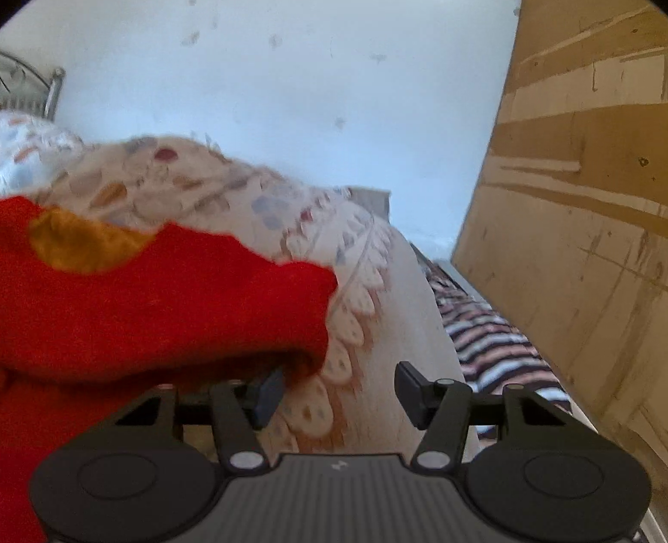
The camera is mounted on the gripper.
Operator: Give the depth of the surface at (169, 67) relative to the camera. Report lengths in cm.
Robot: 109.9
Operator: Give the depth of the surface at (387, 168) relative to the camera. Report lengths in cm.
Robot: 122.2
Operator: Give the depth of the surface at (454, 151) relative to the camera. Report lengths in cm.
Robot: 118.1
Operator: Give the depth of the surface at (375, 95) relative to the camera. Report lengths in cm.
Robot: 113.5
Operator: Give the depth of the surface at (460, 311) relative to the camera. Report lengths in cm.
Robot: 48.9
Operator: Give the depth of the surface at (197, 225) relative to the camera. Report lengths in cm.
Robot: 36.2
